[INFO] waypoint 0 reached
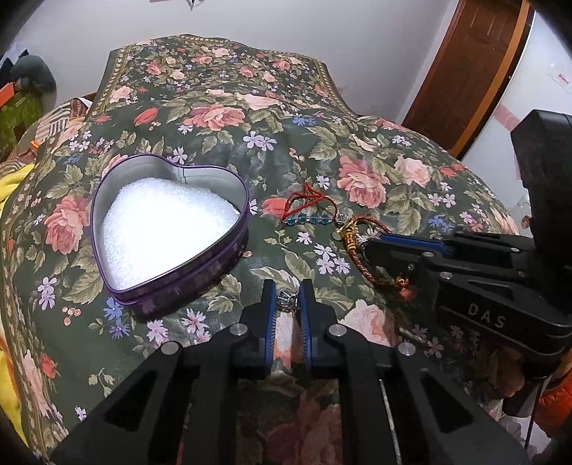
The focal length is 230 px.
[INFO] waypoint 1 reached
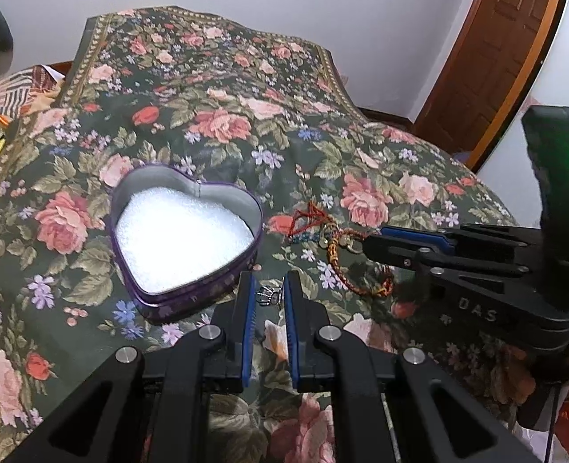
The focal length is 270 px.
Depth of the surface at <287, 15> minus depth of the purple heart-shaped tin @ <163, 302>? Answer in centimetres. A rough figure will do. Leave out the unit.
107
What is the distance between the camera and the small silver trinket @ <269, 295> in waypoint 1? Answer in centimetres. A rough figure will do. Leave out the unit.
18
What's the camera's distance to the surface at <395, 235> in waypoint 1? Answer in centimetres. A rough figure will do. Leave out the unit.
18
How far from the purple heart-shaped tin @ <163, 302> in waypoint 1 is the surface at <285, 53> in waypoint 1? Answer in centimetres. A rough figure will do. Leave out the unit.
77
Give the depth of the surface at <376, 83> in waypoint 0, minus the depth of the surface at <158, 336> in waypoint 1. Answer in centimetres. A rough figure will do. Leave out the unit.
141
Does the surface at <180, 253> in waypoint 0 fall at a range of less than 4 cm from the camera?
Nope.
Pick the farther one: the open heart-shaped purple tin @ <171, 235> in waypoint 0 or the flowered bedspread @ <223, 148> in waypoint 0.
flowered bedspread
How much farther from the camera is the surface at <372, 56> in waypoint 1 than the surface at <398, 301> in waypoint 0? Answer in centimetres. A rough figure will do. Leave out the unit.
142
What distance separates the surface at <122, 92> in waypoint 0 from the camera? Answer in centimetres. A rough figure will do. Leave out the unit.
31
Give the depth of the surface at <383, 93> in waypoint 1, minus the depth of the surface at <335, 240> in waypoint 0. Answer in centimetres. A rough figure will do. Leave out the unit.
171
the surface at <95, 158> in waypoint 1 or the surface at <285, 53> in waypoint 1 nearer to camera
surface at <95, 158> in waypoint 1
